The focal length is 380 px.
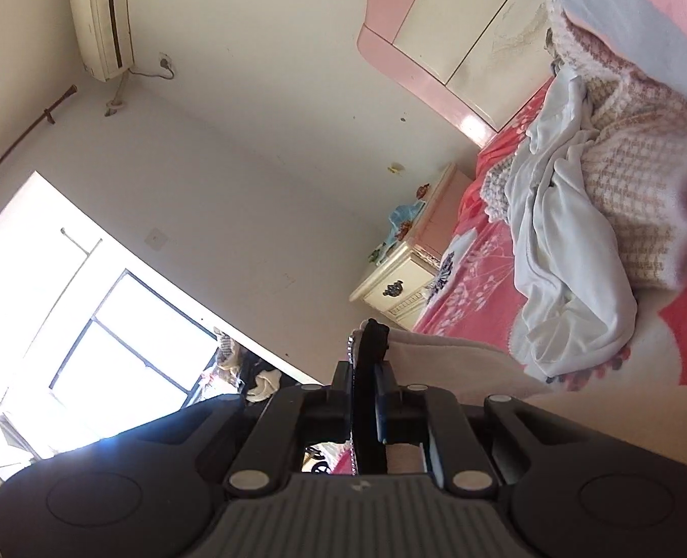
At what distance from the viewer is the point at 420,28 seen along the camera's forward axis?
32.14 inches

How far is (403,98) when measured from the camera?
115.3cm

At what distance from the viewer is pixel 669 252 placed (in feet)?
0.623

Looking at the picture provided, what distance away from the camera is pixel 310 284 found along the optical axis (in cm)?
168.6

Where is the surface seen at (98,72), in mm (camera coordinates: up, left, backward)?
(1133, 1359, -1530)

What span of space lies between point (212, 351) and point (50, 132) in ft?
7.241

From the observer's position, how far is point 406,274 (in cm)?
121.0

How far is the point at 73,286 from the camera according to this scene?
2.519 m

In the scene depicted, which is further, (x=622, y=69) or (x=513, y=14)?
(x=513, y=14)

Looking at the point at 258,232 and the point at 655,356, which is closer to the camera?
the point at 655,356

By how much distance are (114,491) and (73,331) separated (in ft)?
12.248

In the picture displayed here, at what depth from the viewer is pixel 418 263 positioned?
1.134 metres

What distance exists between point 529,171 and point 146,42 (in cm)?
190.1

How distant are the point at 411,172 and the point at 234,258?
33.09 inches

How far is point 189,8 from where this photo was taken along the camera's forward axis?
116.7 centimetres

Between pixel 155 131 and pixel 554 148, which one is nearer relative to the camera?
pixel 554 148

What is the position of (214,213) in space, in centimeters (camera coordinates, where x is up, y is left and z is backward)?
(30.6, 59.9, -167.6)

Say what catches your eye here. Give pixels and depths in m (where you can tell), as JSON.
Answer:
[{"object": "bright window", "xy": [75, 323]}, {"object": "cream nightstand", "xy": [405, 282], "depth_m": 1.256}]
